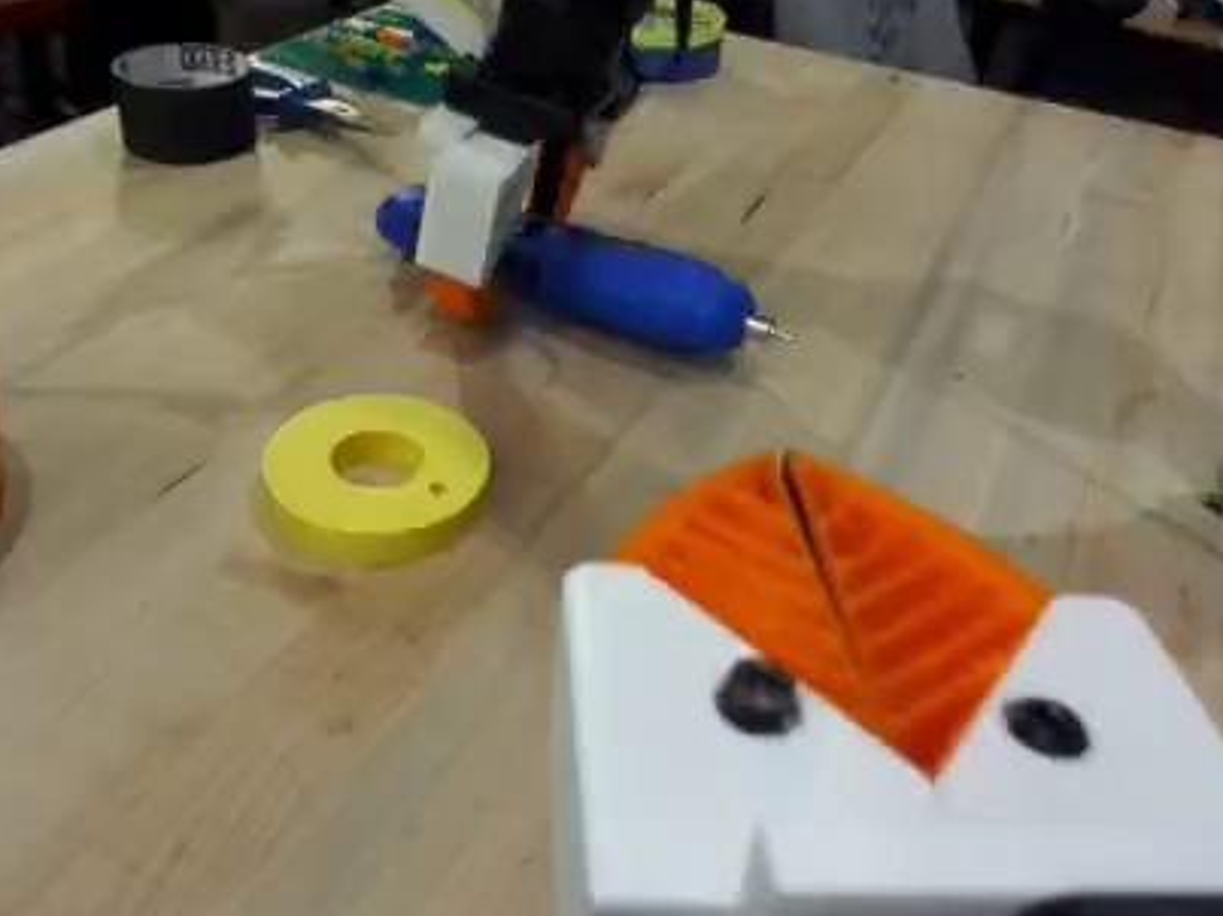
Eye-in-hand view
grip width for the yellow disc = 8 cm.
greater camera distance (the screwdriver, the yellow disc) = The screwdriver.
